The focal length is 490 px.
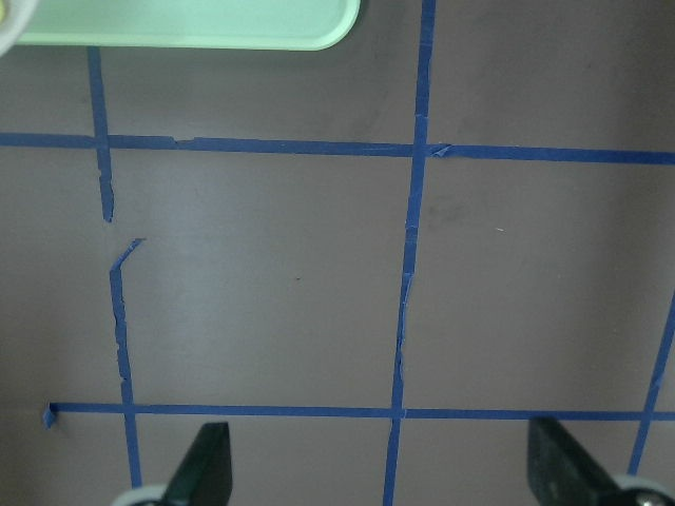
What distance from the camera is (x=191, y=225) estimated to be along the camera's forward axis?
1.294ft

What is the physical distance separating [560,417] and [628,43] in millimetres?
325

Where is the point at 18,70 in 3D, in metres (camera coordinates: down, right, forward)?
(-0.135, -0.235, 0.356)

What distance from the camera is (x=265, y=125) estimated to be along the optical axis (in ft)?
1.22

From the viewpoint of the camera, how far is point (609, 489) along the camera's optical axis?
0.11 meters

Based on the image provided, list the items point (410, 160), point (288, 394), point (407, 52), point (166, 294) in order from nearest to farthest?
point (407, 52) < point (410, 160) < point (166, 294) < point (288, 394)

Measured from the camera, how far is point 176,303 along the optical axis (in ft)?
1.36

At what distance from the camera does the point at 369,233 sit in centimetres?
40.0

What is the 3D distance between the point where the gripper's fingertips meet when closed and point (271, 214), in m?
0.26

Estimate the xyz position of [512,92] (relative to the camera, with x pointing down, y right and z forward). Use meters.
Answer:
(-0.123, 0.131, 0.370)

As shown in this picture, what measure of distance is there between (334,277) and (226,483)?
0.28 m

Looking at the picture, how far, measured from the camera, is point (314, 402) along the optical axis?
447mm

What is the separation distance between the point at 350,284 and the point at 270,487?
0.22 meters

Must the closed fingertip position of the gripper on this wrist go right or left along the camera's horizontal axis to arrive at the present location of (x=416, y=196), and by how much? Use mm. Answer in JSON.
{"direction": "right", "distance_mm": 50}

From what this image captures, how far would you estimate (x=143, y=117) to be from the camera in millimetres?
369

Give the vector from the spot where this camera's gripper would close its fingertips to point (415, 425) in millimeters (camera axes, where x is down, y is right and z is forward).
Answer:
(102, 59, 297)

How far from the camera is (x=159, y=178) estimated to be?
1.256ft

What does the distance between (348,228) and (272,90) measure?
0.12 metres

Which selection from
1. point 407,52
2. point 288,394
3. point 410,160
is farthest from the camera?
point 288,394

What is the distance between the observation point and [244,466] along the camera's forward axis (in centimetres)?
46.6

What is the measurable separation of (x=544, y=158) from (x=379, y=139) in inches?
5.20

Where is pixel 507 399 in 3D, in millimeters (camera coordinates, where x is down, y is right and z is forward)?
(133, 156, 451)

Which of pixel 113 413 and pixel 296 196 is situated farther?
pixel 113 413

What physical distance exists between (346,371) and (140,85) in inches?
11.29

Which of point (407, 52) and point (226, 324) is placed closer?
point (407, 52)

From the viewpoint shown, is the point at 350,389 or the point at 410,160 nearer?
the point at 410,160

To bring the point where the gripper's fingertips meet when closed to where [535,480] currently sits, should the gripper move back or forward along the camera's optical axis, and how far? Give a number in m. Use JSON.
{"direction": "back", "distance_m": 0.021}
